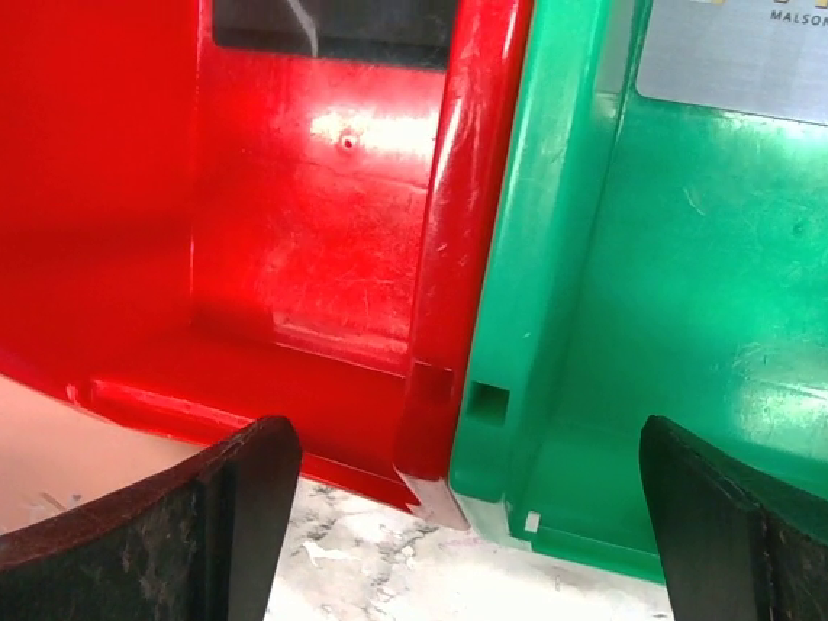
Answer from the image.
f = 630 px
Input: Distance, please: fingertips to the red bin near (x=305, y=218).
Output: Around 84 millimetres.
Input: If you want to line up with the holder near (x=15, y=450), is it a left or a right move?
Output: Left.
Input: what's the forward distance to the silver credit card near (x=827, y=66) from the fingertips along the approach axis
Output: Around 60 millimetres.
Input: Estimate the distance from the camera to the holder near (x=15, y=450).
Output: Around 205 millimetres.
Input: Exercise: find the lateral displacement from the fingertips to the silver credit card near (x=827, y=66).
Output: Right: 83 millimetres.
